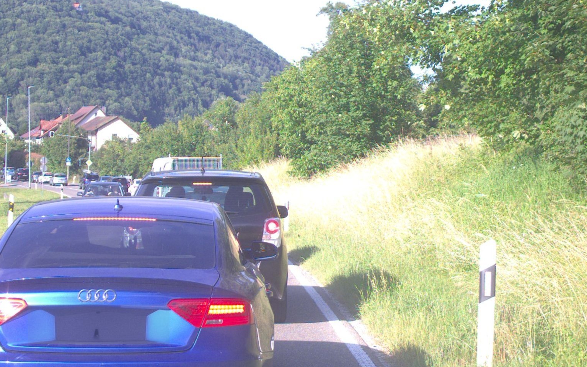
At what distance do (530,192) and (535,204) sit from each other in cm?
336

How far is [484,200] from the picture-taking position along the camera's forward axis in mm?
24583

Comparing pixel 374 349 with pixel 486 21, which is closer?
pixel 374 349

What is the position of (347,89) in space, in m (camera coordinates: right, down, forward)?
(2.33, -4.02, 56.78)

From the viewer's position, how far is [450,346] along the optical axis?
10884mm

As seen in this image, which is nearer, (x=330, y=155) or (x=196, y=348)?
(x=196, y=348)

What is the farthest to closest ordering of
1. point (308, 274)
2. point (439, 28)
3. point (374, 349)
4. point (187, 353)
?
1. point (439, 28)
2. point (308, 274)
3. point (374, 349)
4. point (187, 353)

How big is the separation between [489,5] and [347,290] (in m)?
11.5

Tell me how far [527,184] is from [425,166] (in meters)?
19.5

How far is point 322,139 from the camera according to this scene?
6578 centimetres

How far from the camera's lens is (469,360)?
10.6 m

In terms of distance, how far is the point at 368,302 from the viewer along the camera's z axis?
15479 mm

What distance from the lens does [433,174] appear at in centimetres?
3850

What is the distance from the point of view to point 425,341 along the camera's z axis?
35.6 feet

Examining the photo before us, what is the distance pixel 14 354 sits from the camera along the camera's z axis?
6511 millimetres

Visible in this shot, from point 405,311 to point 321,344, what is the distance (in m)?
1.89

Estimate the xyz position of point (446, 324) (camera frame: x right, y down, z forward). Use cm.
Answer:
(137, 125, 1173)

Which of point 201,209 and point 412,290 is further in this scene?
point 412,290

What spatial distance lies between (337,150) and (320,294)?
4113 centimetres

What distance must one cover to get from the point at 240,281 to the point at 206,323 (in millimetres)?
466

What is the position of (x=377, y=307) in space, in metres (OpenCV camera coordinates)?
(0.91, 1.33, 14.23)

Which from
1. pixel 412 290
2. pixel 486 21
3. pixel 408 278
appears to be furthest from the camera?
pixel 486 21

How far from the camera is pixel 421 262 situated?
19515mm
